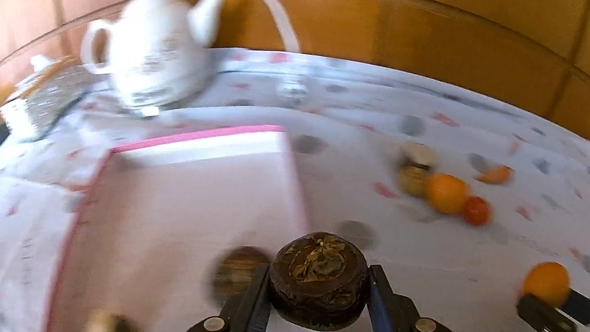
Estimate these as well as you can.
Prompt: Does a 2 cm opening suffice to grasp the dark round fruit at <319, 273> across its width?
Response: No.

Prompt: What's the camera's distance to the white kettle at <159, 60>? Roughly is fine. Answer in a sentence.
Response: Along the camera's viewing axis, the white kettle at <159, 60> is 28 cm out.

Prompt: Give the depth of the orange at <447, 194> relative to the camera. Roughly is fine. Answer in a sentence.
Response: The orange at <447, 194> sits 23 cm from the camera.

